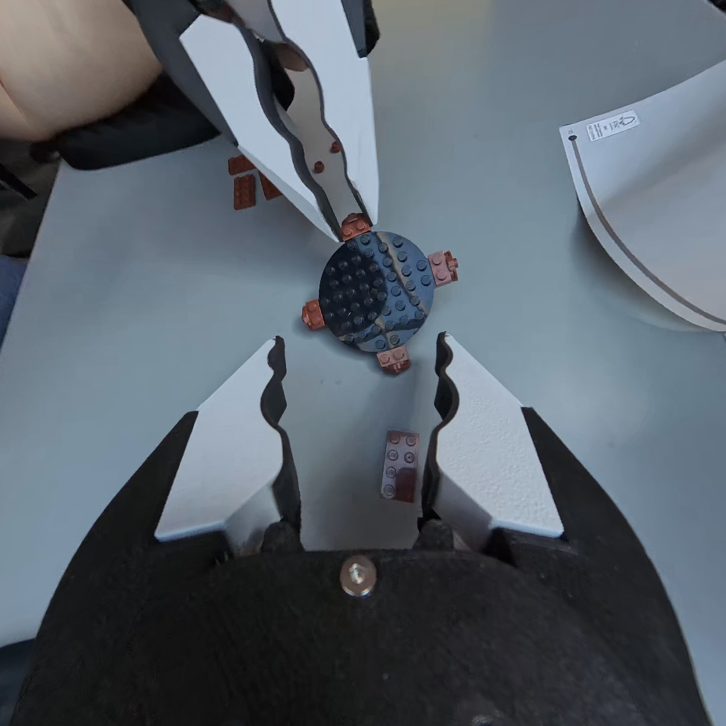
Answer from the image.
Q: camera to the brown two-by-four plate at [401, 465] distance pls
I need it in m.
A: About 0.149 meters
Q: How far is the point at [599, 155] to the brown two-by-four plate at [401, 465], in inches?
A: About 9.2 inches
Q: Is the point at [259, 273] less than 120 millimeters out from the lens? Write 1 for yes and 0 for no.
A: 0
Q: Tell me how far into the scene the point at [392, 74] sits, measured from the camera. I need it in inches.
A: About 10.6 inches
